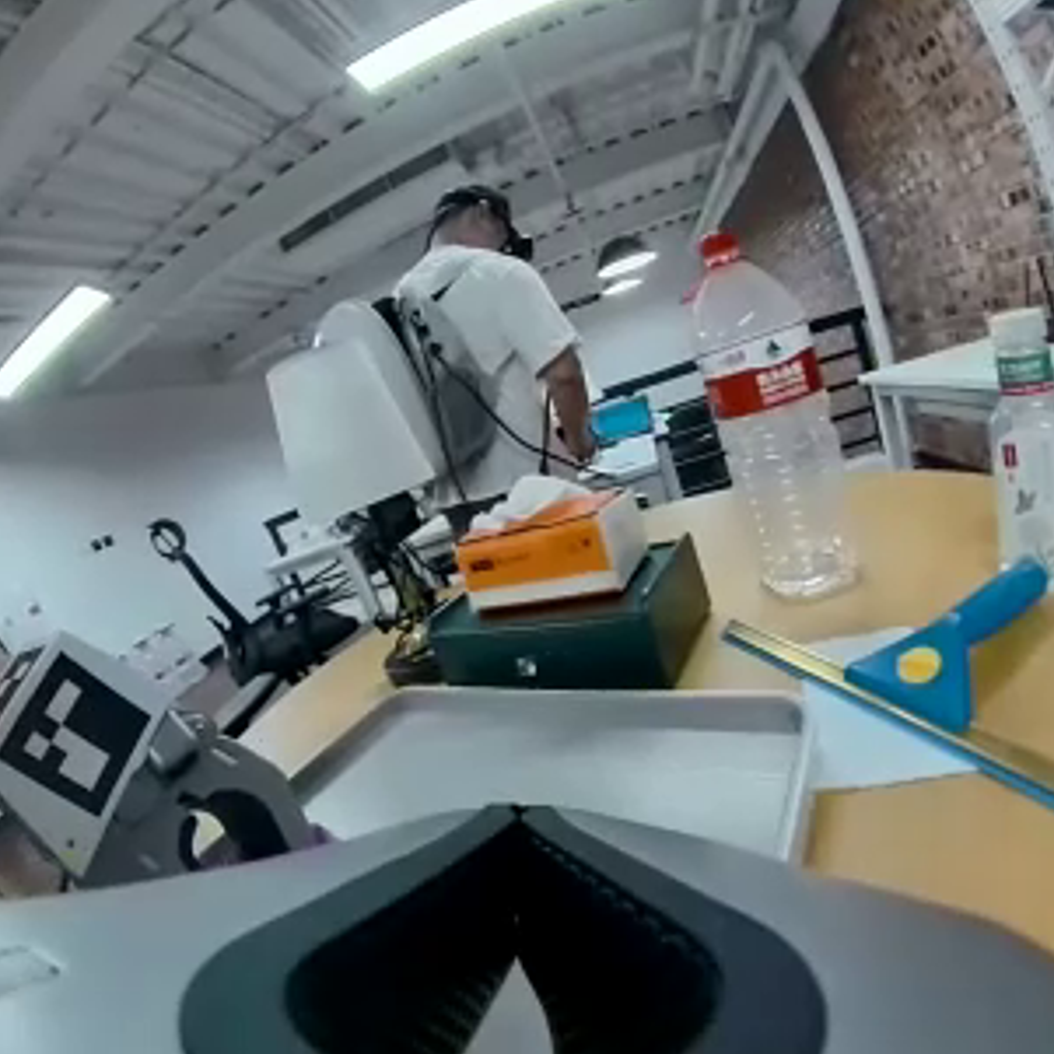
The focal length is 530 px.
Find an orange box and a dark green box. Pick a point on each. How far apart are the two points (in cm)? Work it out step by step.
Orange box: at (572, 548), depth ≈ 41.9 cm
Dark green box: at (600, 642), depth ≈ 40.0 cm
Offset in the image plane ≈ 7.6 cm
Depth offset = 41.9 - 40.0 = 1.9 cm
Total distance = sqrt(offset in the image plane^2 + depth offset^2) = sqrt(7.6^2 + 1.9^2) = 7.8 cm
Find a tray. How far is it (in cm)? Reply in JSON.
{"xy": [712, 768], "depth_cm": 28.1}
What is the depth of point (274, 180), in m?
2.457
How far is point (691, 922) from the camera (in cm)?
6.4
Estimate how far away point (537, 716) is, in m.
0.398
